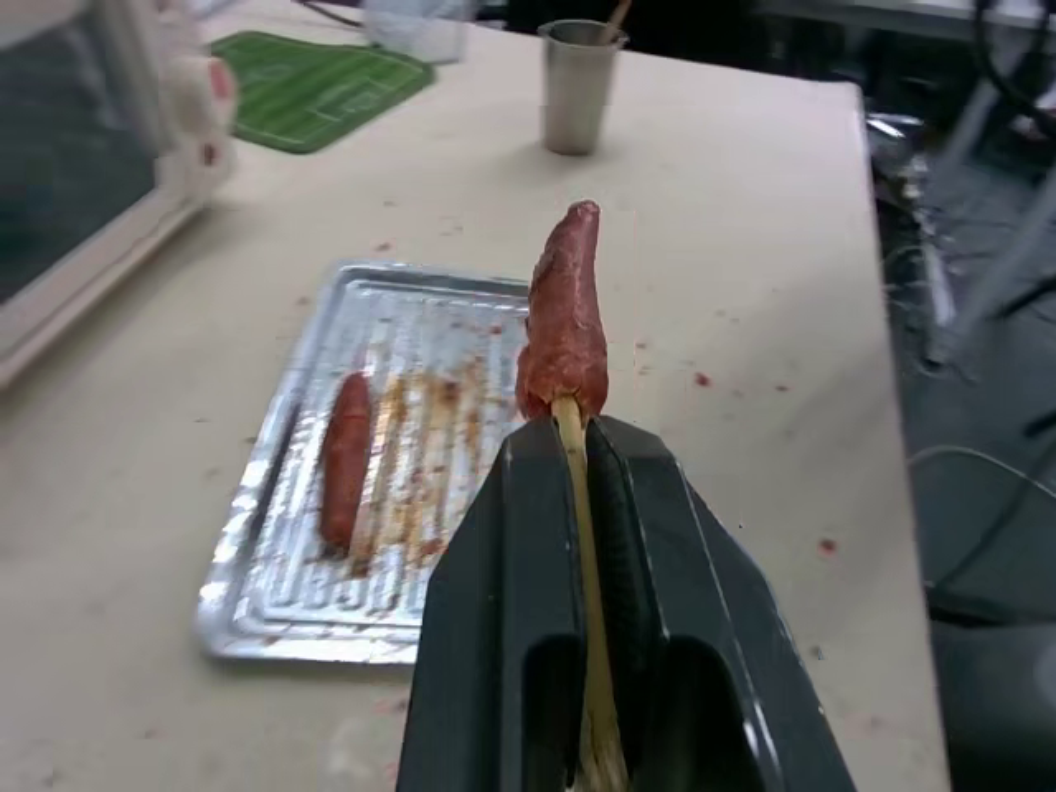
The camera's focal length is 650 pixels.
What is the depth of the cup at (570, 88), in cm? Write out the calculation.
Real span ≈ 5.1 cm
Edges: (543, 89), (611, 87)
Span in pixels = √((611 - 543)² + (89 - 87)²) = 68 px
Depth = focal length × real span / span in pixels = 650 × 5.1 / 68 = 48.7 cm
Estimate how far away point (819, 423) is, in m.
0.31
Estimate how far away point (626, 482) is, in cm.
7.3
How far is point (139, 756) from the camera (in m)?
0.20
